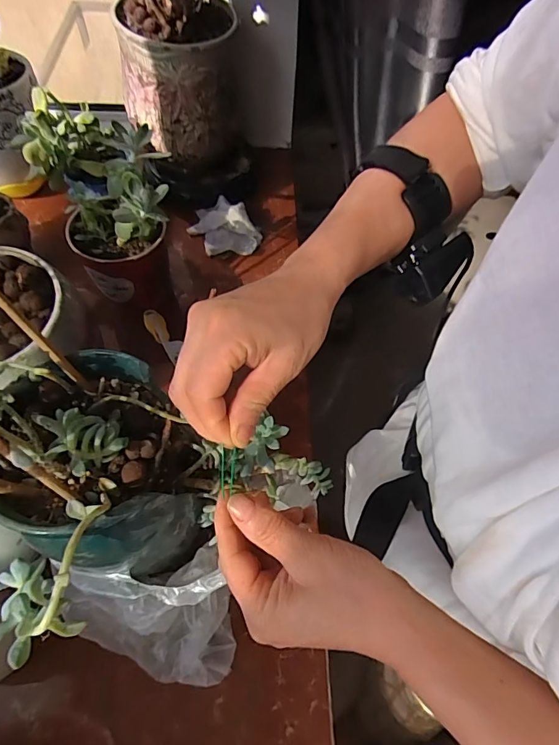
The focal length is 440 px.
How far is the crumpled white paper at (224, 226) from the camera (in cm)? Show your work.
Edges: (187, 231), (259, 231)
Physical span ≈ 12.4 cm
Apparent span = 259 - 187 = 72 px
Distance from the camera = focal length · physical span / apparent span = 440 · 12.4 / 72 = 75.8 cm
